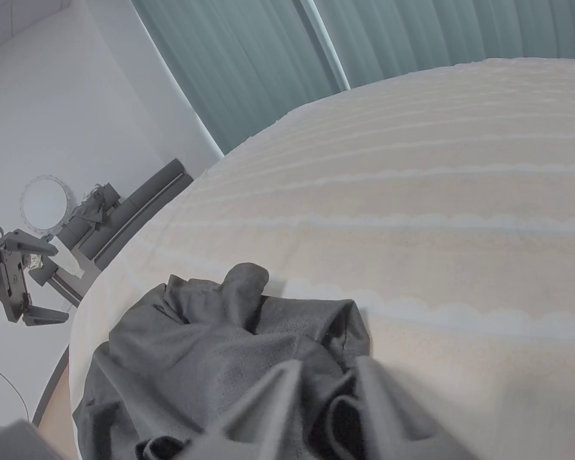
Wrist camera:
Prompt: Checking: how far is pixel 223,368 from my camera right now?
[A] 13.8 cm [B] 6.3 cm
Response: [A]

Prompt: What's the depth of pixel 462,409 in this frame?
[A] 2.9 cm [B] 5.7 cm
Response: [B]

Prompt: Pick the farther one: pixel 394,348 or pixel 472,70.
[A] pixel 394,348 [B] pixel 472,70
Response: [B]

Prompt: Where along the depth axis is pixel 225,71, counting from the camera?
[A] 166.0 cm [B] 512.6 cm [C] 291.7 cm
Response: [A]

